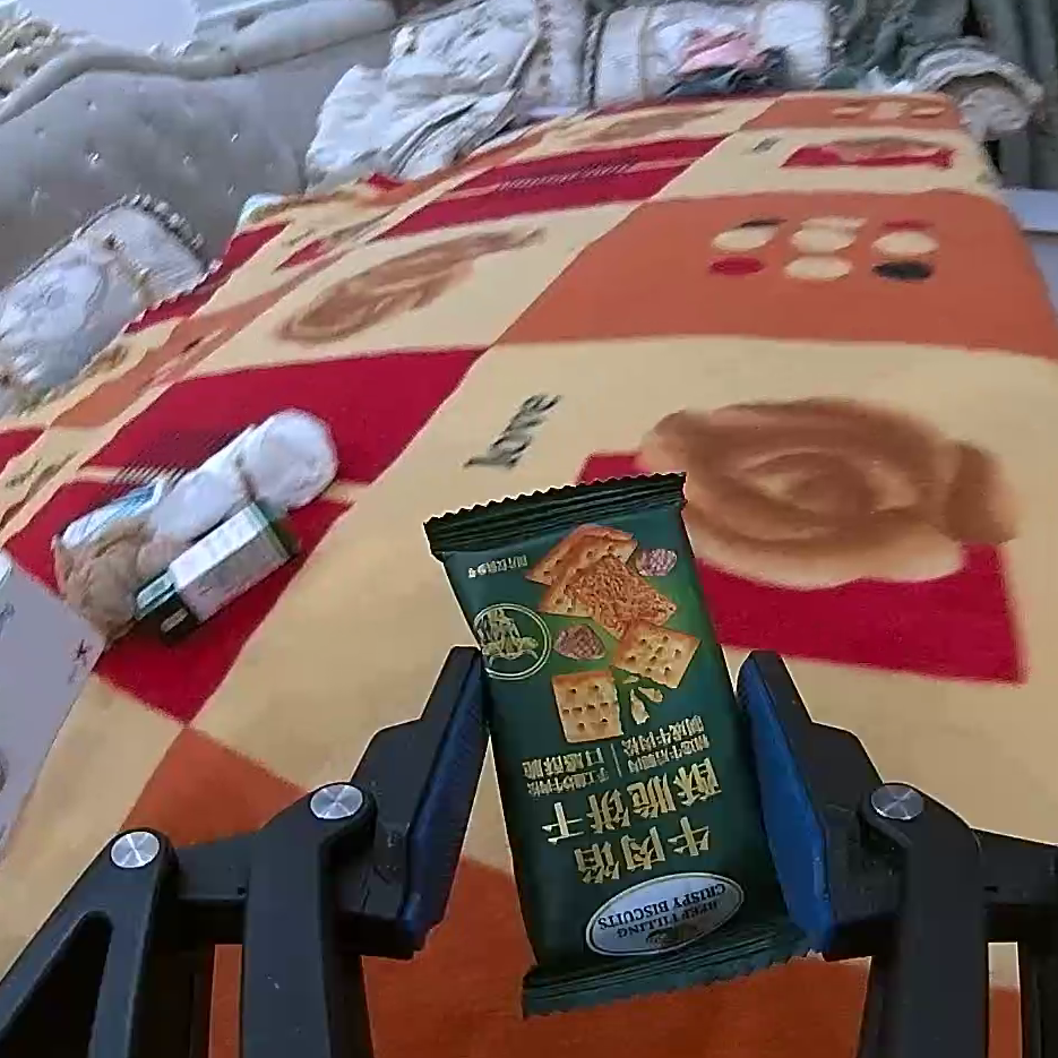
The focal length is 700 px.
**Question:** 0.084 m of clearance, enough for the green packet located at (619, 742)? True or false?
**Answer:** True.

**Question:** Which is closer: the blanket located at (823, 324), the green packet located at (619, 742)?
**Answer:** The green packet.

